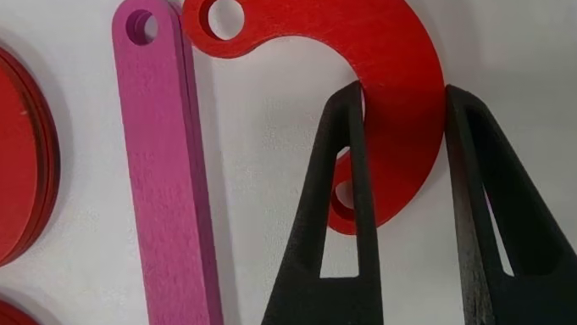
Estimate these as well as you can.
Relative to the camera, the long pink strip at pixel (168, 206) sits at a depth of 15 centimeters.
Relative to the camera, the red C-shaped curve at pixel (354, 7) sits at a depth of 12 centimeters.
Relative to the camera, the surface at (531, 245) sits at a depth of 8 centimeters.
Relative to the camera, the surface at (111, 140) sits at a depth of 16 centimeters.
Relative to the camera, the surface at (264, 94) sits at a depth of 14 centimeters.
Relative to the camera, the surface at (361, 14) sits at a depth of 12 centimeters.
